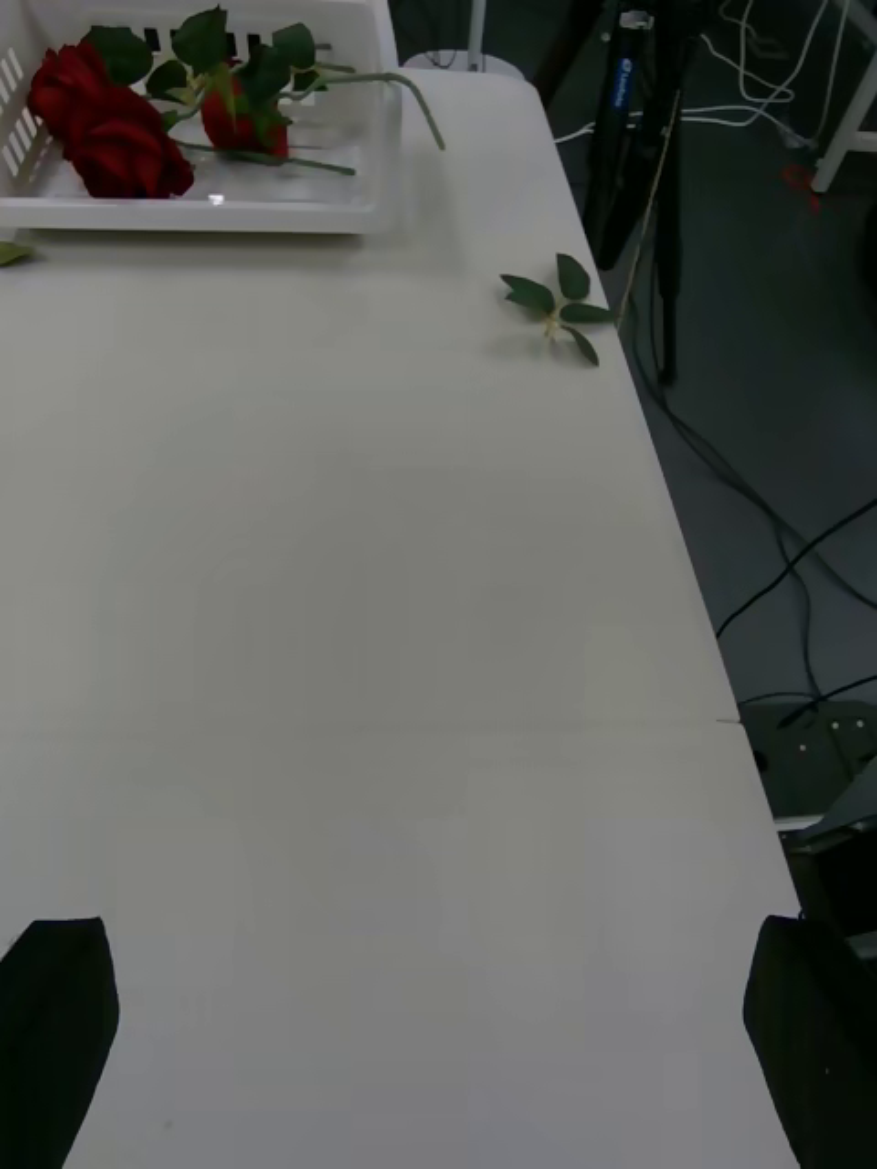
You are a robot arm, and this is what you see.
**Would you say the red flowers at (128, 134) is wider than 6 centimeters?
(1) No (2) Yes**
(2)

